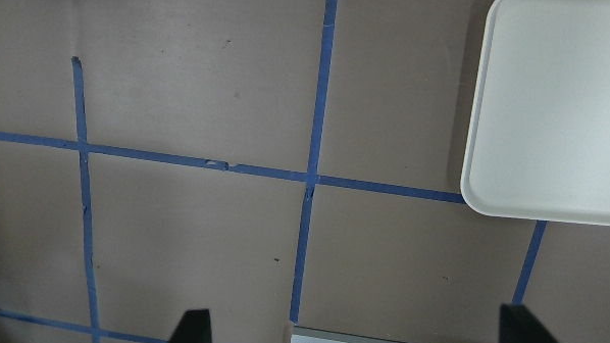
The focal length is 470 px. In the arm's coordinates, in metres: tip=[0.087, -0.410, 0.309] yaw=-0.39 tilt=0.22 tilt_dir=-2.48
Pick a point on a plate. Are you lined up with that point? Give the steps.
Plate: pixel (554, 150)
Going straight down, the gripper lands at: (365, 116)
Error right in the image ≈ 0.181 m
Error up in the image ≈ -0.032 m
Image right, in the arm's axes = (cos(yaw), sin(yaw)) = (cos(-0.39), sin(-0.39)) = (0.925, -0.380)
Image up, in the arm's axes = (-sin(yaw), cos(yaw)) = (0.380, 0.925)
Move = error right * image right + error up * image up = 0.181 * (0.925, -0.380) + (-0.032) * (0.380, 0.925) = (0.155, -0.098) m
Goal = tip + move = (0.087, -0.410) + (0.155, -0.098) = (0.242, -0.508) m
Distance to move = sqrt(0.155^2 + (-0.098)^2) = 0.183 m
Lined up (within 0.02 m)? 0.183 >= 0.02, so no
